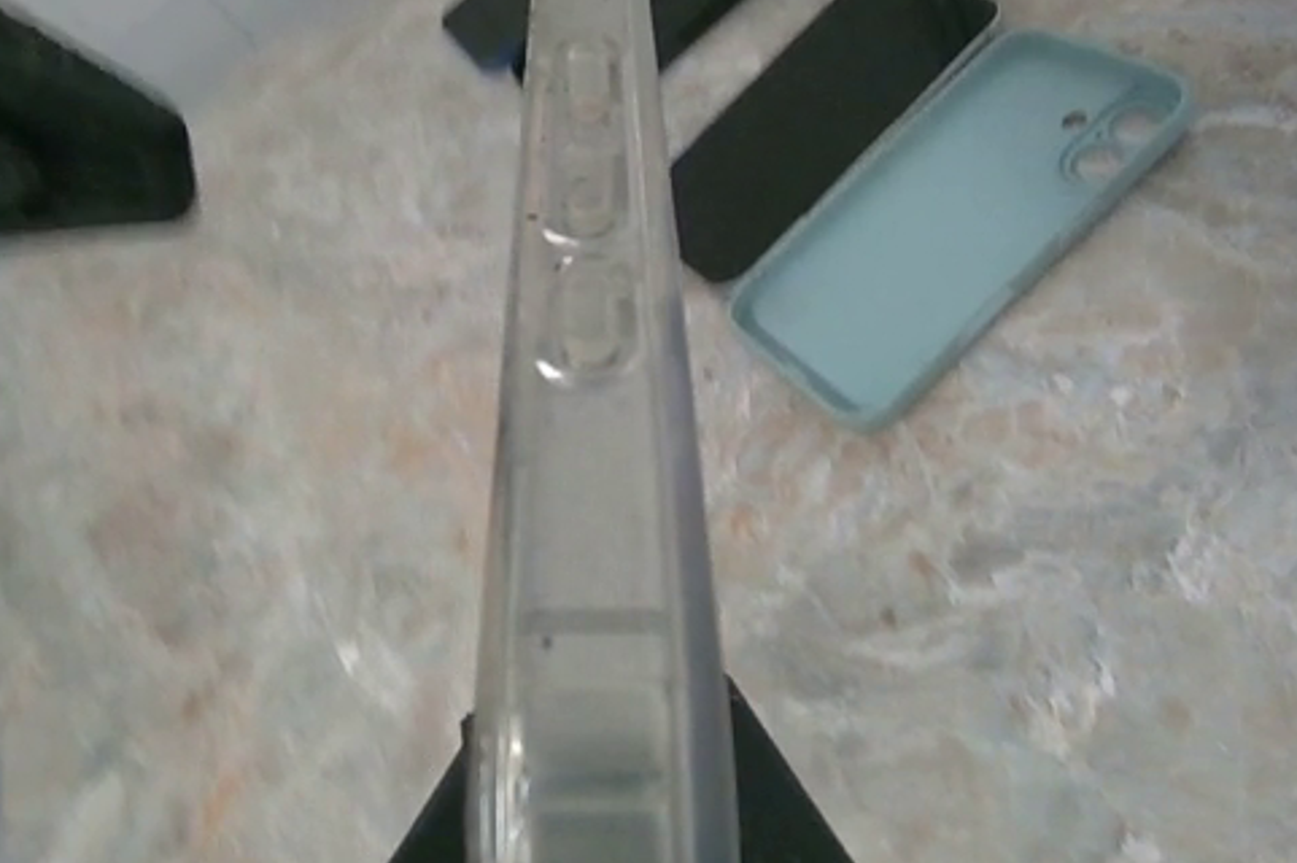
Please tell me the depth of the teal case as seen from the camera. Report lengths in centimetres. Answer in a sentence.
I'd estimate 34.5 centimeters.
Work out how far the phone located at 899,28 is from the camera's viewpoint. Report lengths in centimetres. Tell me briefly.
39.0 centimeters.
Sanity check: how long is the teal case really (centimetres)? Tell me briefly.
Somewhere around 15.0 centimeters.
